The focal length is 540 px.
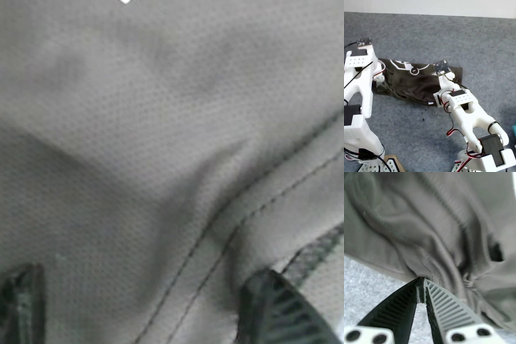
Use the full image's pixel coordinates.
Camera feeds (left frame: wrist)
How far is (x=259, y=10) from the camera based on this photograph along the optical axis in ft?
0.425

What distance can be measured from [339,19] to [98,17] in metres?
0.057

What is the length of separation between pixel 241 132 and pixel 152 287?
0.136 ft

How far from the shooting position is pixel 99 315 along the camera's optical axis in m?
0.122

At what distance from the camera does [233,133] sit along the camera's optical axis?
0.128 m

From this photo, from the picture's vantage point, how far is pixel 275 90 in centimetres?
13.1

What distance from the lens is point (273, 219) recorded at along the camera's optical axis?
122mm

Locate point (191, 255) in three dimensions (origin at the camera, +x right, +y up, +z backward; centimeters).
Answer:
(0.5, -1.9, -12.7)

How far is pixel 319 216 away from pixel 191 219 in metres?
0.028

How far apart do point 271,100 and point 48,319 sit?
0.073 meters

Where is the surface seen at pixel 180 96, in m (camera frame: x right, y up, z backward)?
(0.002, 0.017, -0.125)

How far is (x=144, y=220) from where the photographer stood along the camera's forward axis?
0.123 m

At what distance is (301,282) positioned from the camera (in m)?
0.128

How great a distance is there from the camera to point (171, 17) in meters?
0.125

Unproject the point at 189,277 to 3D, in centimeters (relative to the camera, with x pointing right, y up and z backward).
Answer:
(0.4, -2.5, -12.7)

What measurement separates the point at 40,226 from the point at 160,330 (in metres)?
0.037

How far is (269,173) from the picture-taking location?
0.126 m

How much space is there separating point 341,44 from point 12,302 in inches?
3.73
